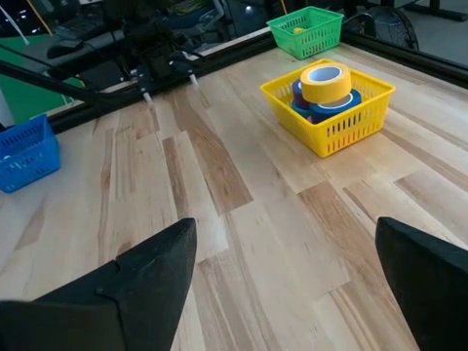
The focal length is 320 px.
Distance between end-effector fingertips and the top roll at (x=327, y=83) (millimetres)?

288 millimeters

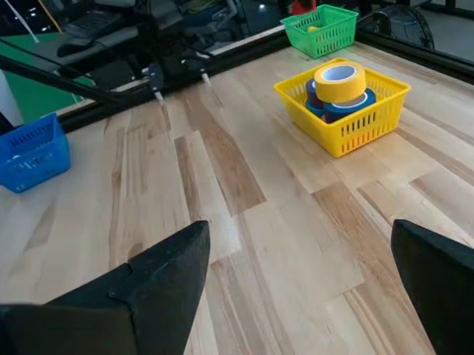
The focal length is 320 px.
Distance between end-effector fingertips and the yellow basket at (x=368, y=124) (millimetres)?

281 millimeters

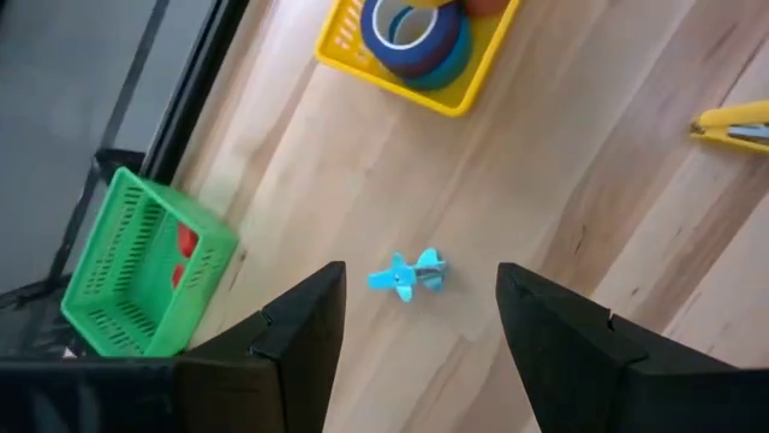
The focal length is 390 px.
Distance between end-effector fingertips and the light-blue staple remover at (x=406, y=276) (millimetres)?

144 millimeters

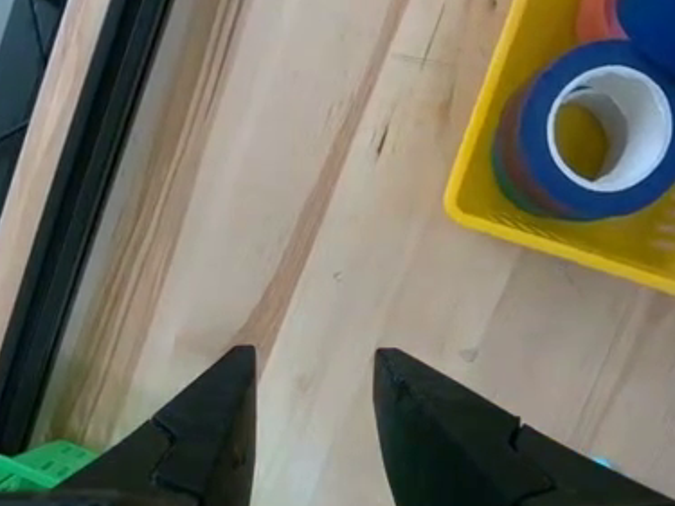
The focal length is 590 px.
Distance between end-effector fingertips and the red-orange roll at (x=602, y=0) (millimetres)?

202 millimeters

